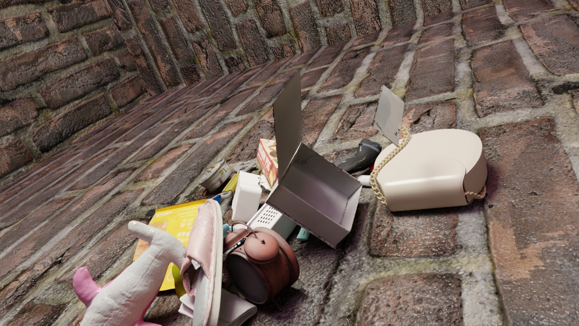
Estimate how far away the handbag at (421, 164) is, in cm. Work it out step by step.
Edge pixels: (371, 172), (487, 172)
True size across the view ≈ 23.6 cm
Size in pixels = 487 - 371 = 116 px
Focal length ≈ 420 px
Distance = focal length * true size / size in pixels = 420 * 23.6 / 116 = 85.4 cm
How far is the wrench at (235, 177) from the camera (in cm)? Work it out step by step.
Edge pixels: (247, 163), (222, 192)
True size across the view ≈ 10.9 cm
Size in pixels = sqrt((247 - 222)^2 + (192 - 163)^2) = 38 px
Distance = focal length * true size / size in pixels = 420 * 10.9 / 38 = 120.5 cm
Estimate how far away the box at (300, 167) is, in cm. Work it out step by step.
Edge pixels: (273, 101), (345, 236)
True size across the view ≈ 28.7 cm
Size in pixels = sqrt((345 - 273)^2 + (236 - 101)^2) = 153 px
Distance = focal length * true size / size in pixels = 420 * 28.7 / 153 = 78.8 cm
